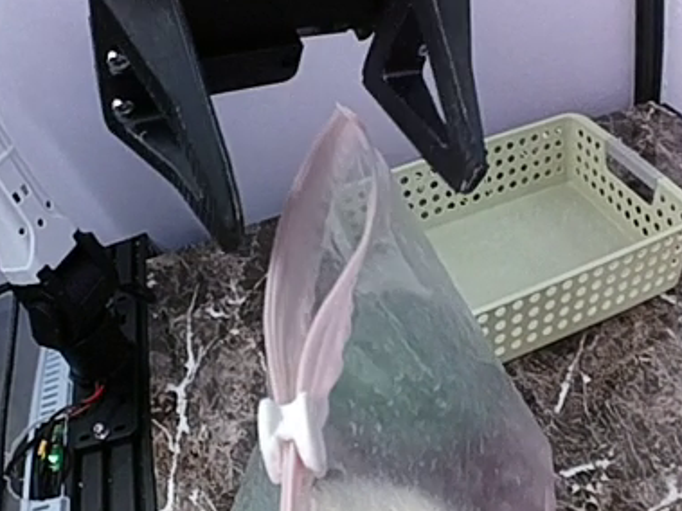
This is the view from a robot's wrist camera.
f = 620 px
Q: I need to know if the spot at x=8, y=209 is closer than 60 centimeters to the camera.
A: Yes.
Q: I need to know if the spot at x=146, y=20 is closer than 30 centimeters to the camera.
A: Yes.
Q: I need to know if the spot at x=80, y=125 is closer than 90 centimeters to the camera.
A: Yes.
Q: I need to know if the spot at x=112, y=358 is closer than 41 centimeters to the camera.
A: No.
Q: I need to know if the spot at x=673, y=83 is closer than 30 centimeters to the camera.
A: No.
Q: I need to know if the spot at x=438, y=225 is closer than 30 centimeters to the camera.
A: No.
